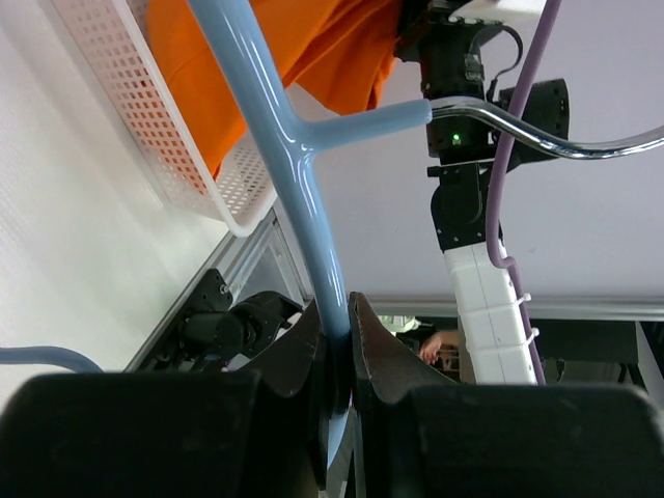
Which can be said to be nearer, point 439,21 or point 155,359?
point 439,21

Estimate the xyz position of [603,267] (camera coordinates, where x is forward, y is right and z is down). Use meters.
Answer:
(0.674, 0.447, 0.029)

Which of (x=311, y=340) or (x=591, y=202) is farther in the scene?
(x=591, y=202)

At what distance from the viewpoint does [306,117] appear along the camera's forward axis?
642 millimetres

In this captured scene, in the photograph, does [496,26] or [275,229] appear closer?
[496,26]

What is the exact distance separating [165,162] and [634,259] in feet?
2.340

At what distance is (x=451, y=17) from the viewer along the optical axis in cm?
33.2

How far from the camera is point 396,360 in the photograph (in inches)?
3.29

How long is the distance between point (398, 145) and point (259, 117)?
59.0 centimetres

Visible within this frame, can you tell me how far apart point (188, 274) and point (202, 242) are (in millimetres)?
55

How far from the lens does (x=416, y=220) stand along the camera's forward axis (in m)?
0.713

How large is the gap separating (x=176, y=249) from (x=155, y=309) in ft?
0.273

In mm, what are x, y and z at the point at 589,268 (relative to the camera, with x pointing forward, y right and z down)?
(682, 429, 31)

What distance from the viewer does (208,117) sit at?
0.416 metres

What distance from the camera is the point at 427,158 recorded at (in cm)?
63.4

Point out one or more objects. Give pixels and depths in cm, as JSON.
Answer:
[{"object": "blue bar", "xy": [311, 218], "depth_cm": 8.1}]

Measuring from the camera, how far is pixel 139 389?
0.111 ft

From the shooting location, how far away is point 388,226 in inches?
29.02
